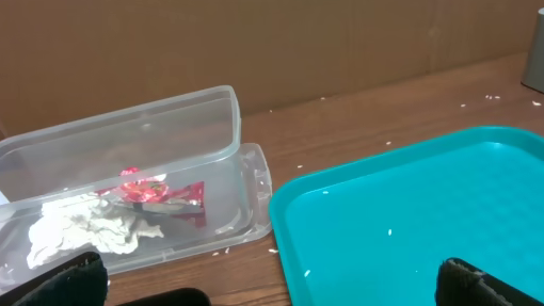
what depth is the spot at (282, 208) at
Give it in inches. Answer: 14.7
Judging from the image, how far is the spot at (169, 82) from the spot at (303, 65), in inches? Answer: 9.1
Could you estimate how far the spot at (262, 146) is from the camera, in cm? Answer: 50.9
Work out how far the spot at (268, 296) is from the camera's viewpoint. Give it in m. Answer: 0.289
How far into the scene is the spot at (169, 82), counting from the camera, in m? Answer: 0.591
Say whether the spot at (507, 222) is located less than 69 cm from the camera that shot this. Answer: Yes.
